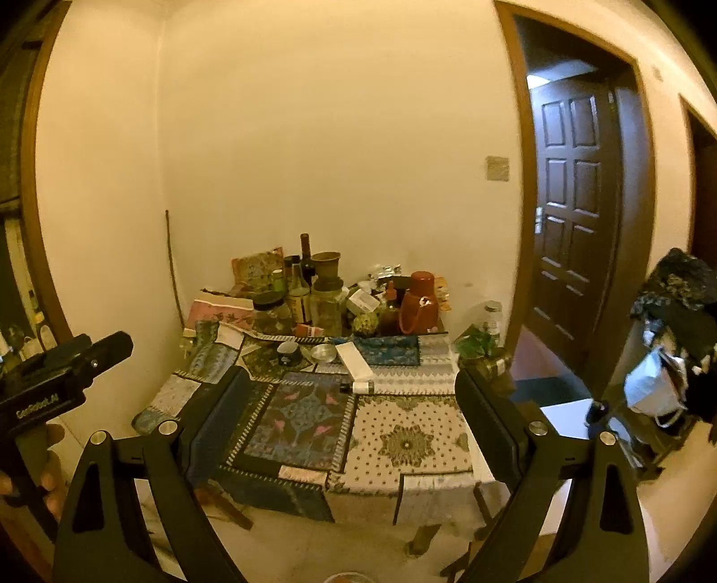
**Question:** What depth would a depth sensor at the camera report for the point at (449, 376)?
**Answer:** Around 22 in.

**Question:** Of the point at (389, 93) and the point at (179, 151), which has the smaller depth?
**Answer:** The point at (389, 93).

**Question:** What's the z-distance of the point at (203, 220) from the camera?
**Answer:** Around 38 in.

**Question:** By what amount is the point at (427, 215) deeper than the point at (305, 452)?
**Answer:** Around 17 in.

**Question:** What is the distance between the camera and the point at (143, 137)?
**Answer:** Around 29 in.

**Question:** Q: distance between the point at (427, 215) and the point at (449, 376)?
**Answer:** Around 21 in.

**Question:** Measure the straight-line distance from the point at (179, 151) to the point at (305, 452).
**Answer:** Around 45 in.

